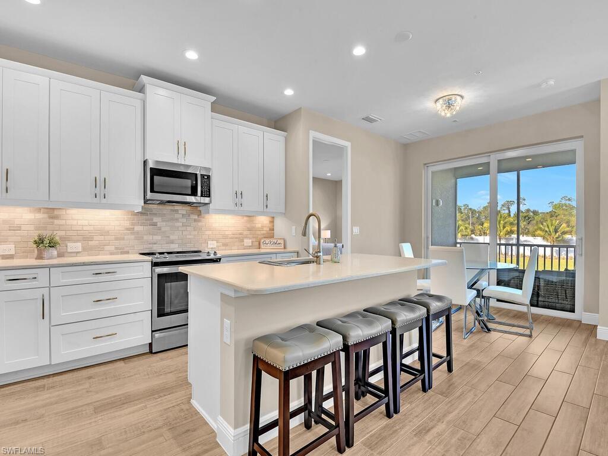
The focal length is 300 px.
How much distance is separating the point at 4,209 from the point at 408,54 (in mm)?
4059

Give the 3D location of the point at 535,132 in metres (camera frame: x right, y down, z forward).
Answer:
(3.33, -1.37, 4.38)

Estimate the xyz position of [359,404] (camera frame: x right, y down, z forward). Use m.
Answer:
(0.40, 1.27, 2.18)

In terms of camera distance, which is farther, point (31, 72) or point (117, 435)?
point (31, 72)

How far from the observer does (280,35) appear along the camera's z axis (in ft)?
8.73

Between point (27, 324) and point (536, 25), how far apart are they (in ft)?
15.8

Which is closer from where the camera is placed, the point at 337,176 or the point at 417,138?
the point at 417,138

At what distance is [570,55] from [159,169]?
426 centimetres

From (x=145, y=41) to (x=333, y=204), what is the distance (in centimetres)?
768

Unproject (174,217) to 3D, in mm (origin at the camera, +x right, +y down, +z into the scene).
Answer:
(-1632, -131, 3850)

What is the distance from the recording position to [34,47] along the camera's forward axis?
2832 mm

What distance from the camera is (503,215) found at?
189 inches

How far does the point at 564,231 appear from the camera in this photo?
426 cm

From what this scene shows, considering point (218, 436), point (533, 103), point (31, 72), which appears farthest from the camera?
point (533, 103)

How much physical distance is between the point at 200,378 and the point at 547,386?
266 centimetres

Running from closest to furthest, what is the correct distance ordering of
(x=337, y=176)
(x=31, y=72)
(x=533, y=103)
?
(x=31, y=72) < (x=533, y=103) < (x=337, y=176)

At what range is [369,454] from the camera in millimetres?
1685

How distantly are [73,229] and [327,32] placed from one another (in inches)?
124

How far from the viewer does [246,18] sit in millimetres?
2447

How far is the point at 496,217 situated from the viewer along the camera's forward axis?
15.9 feet

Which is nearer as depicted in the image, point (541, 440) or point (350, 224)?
point (541, 440)

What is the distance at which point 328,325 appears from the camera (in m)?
1.89

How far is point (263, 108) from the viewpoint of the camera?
14.0ft
